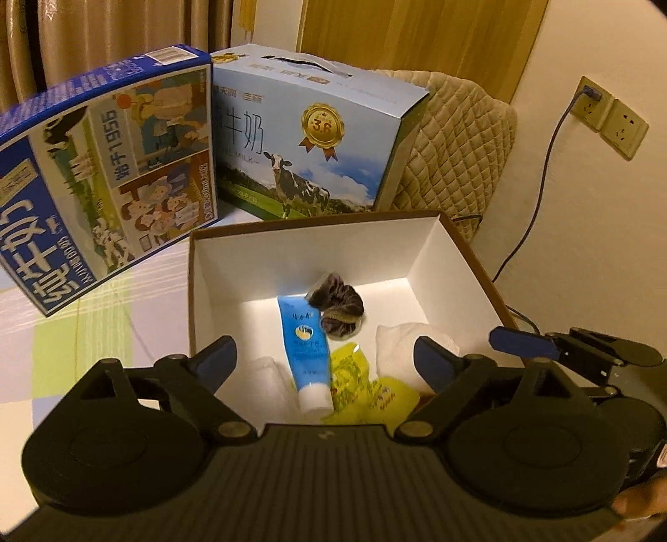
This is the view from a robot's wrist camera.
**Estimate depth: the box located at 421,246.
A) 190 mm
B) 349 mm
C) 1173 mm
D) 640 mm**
B

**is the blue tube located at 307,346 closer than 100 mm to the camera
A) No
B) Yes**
A

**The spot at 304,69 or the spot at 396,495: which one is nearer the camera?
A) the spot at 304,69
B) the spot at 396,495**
B

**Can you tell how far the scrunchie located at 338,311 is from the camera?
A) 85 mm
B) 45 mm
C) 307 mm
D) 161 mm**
C

